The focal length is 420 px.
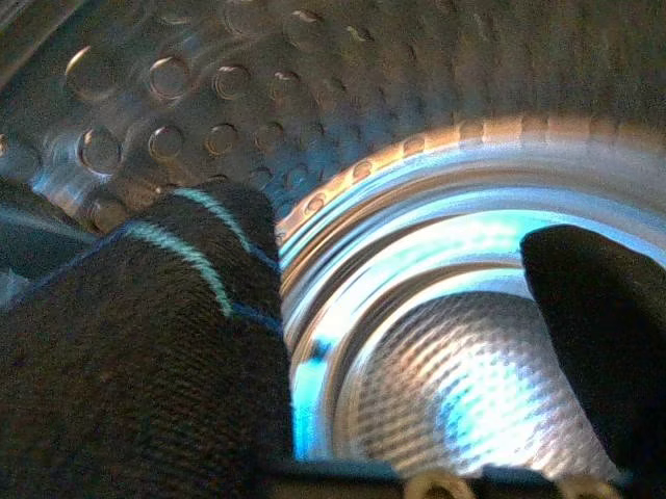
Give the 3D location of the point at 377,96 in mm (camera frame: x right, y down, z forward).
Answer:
(41, -140, 398)

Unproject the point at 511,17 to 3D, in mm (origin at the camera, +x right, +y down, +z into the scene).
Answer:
(145, -186, 345)

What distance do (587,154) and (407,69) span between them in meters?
0.224

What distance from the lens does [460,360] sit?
0.462 metres

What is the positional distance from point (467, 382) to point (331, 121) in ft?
1.011

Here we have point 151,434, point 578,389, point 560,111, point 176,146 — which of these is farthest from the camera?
point 560,111

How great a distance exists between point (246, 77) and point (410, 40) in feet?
0.463

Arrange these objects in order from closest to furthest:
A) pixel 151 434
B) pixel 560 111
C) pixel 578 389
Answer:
pixel 151 434, pixel 578 389, pixel 560 111

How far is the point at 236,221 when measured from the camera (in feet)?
0.230

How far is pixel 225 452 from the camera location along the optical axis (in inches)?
2.40

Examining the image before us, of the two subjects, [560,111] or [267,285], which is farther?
[560,111]

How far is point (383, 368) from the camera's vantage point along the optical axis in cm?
47.0

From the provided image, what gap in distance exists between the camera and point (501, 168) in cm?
47.5

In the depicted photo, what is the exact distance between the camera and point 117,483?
0.053 m

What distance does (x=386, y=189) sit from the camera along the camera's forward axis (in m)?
0.477

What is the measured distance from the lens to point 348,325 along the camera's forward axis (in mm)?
482

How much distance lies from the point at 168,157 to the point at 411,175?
0.897ft

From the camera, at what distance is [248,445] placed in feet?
0.208

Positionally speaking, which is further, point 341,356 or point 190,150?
point 341,356

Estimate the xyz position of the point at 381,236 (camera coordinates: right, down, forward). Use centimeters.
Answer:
(5.5, -0.9, 49.1)

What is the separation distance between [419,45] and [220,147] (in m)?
0.187

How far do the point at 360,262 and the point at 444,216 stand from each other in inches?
4.43

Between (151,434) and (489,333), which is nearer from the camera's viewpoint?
(151,434)
